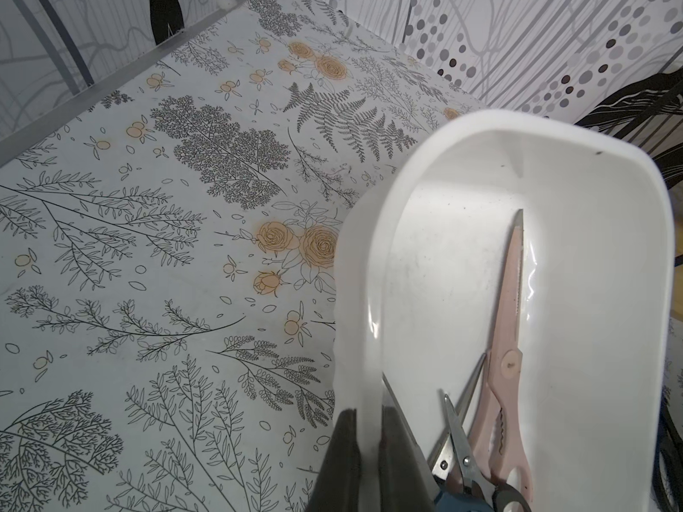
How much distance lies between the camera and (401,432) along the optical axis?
0.078 m

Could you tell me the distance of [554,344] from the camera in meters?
0.162

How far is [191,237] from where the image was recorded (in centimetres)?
22.2

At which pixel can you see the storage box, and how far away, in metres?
(615, 145), 0.104 metres

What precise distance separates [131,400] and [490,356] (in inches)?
8.12

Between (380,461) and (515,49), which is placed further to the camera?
(515,49)

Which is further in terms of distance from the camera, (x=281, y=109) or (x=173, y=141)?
(x=281, y=109)

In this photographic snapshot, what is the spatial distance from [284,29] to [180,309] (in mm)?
330

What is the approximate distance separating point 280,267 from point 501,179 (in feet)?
0.533

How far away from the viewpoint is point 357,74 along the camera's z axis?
36.0cm

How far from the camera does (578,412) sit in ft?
0.501

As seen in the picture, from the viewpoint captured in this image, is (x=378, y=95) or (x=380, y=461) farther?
(x=378, y=95)

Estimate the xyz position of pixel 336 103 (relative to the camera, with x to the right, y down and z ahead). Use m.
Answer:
(-0.004, -0.160, 0.327)

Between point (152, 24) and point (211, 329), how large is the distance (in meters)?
0.337

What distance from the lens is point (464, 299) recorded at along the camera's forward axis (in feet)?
0.504

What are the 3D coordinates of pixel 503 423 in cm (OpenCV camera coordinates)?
(9.4, 9.0, 15.8)

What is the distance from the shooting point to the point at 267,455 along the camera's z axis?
0.178m

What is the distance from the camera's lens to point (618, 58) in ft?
1.139
